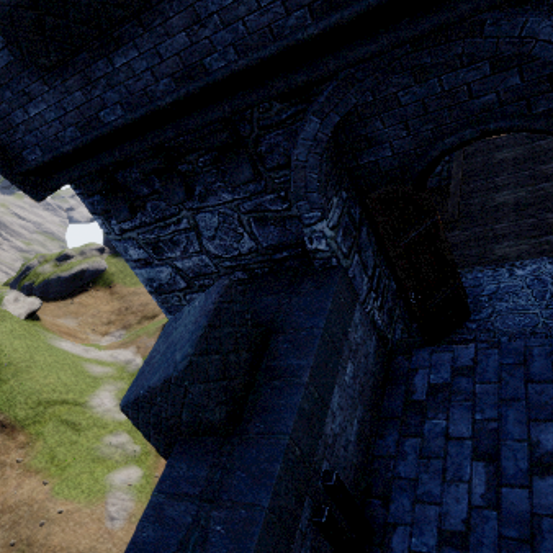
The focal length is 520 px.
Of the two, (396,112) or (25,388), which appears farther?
(25,388)

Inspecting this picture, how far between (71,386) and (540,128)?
90.9 ft

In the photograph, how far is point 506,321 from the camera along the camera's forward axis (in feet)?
25.5

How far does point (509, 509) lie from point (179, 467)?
3.17 meters

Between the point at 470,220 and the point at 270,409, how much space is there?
624cm

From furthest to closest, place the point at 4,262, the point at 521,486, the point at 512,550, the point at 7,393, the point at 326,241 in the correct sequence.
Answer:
the point at 4,262 → the point at 7,393 → the point at 326,241 → the point at 521,486 → the point at 512,550

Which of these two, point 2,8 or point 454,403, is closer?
point 2,8

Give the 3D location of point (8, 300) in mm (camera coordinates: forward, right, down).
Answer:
(34647, -19013, 1703)

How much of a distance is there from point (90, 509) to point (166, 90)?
67.2ft

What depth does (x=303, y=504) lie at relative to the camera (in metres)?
4.88

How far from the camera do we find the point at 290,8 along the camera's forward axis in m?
4.48

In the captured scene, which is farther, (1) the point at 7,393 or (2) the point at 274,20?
(1) the point at 7,393

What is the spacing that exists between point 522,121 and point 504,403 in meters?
3.06

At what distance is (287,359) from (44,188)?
13.2 feet

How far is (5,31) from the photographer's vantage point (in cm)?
475

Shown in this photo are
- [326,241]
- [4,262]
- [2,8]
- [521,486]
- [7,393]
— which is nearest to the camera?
[2,8]

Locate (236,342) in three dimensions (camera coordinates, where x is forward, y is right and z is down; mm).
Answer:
(5450, -448, 696)

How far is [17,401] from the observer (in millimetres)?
25954

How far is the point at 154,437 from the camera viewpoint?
563 centimetres

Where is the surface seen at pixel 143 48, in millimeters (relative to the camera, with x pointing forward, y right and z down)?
(5018, -1329, -2237)

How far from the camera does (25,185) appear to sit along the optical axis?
6.66 metres

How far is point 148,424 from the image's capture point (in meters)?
5.47

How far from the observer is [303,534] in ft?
15.7
